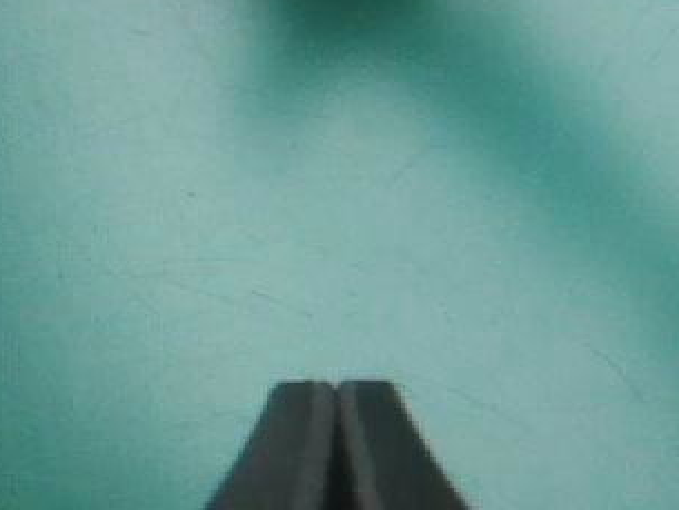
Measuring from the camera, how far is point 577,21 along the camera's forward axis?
1.396 feet

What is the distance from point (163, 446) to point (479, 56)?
184 millimetres

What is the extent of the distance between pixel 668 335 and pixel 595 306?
0.094 ft

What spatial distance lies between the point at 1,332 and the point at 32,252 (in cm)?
2.8

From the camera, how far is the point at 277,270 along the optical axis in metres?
0.386

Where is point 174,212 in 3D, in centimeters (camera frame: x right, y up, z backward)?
(-5.8, 1.5, -38.4)

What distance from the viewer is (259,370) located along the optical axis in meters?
0.378

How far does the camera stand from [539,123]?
41.4 centimetres

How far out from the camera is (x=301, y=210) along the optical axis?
39.2cm

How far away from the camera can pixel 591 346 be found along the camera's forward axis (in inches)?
15.68

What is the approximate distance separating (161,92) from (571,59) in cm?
15.7

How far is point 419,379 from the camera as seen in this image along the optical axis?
1.266 ft

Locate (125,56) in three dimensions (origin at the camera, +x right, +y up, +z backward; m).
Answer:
(-0.077, 0.072, -0.393)

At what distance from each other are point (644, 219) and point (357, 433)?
330mm

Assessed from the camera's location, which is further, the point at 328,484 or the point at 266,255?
the point at 266,255

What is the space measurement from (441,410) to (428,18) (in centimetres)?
14.7

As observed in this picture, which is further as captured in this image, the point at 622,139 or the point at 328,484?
the point at 622,139

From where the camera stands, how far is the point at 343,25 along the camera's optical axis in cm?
40.9

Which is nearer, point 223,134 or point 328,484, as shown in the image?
point 328,484

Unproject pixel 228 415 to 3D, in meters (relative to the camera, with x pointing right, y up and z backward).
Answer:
(-0.037, -0.053, -0.373)

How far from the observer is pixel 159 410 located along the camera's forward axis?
0.370 metres
